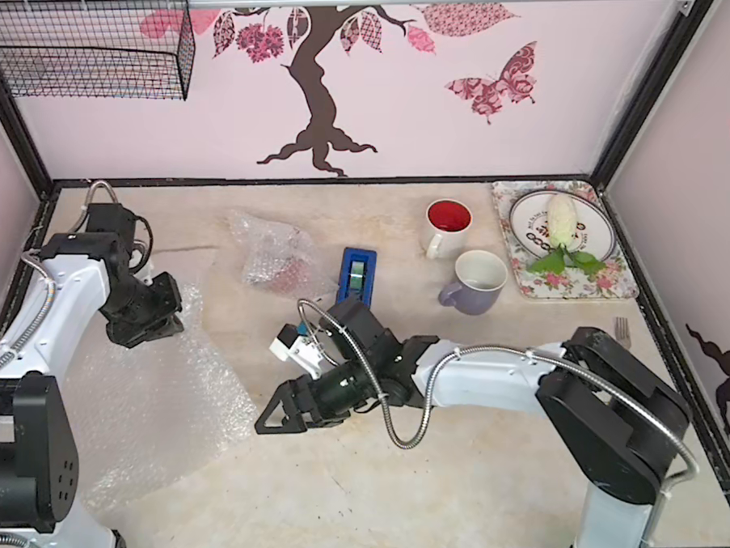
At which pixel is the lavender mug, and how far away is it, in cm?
(480, 275), 102.4 cm
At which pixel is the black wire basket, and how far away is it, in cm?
(131, 36), 96.6 cm
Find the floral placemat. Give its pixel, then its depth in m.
(531, 284), 1.063 m
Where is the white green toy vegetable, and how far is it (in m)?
(562, 213), 1.127 m
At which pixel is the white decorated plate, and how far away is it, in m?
(596, 232), 1.129 m
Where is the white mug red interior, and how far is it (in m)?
(447, 222), 1.083 m
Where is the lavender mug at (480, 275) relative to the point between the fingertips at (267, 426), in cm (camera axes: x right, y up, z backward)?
36.0, 19.9, -20.0
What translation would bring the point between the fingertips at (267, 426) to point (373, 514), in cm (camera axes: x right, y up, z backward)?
14.7, -12.1, 0.3
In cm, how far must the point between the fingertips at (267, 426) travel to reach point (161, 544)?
21.0
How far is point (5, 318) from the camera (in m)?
1.082
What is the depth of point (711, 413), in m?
0.964
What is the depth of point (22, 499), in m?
0.458
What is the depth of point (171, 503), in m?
0.832
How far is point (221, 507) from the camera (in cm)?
82.8
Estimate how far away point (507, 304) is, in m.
1.040
